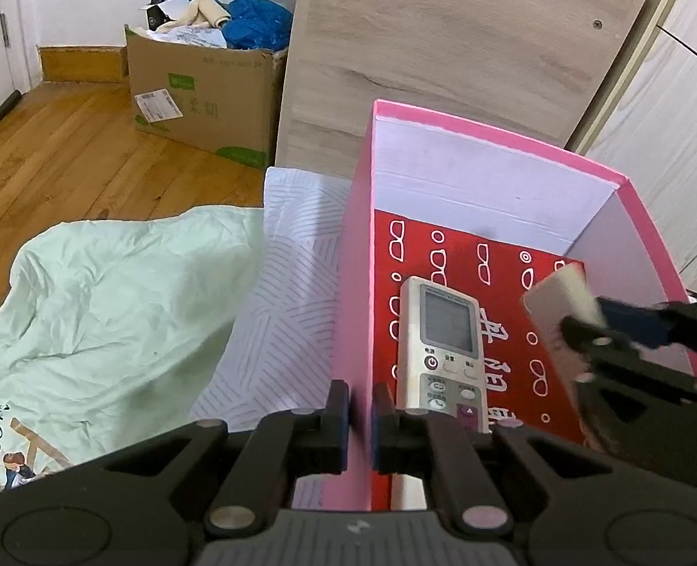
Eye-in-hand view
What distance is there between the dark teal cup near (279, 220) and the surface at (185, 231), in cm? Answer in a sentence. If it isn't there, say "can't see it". can't see it
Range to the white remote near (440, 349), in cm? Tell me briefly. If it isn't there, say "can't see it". Estimated at 23.1 centimetres.
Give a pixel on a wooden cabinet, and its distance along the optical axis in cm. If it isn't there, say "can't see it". (454, 47), 51.6 centimetres
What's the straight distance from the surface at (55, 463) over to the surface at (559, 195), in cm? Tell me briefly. About 64.7 centimetres apart.
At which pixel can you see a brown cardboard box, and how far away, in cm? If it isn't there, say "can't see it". (200, 93), 72.7 centimetres
